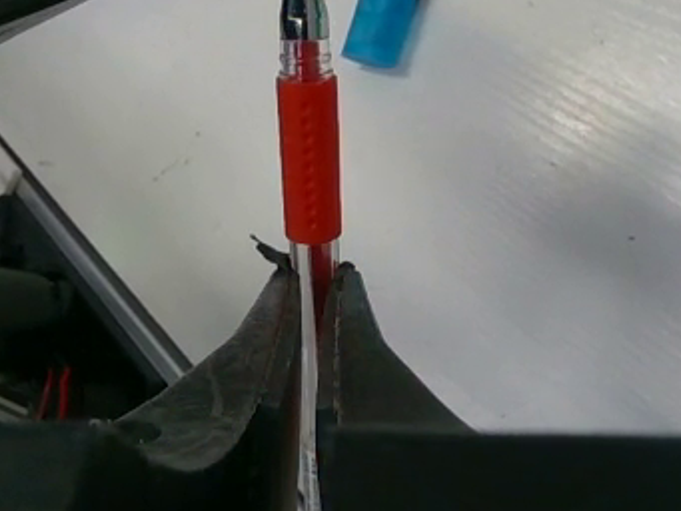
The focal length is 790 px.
What's the distance from my viewpoint to the point at (110, 0) in cm? Round it. Don't use digits.
forty-six centimetres
Of the two, the point at (220, 428) and the point at (114, 100), which is closest to the camera?
the point at (220, 428)
I'm trying to tell which is farther from the camera, the point at (560, 88) or the point at (134, 388).
the point at (134, 388)
Does the point at (482, 72) appear closer to the camera than the point at (648, 202) in this picture? True or false?
false
If I drew a straight line from the point at (648, 202) to the point at (134, 388), how long would it be in cm? Round it. Don't use digits.
twenty-six centimetres
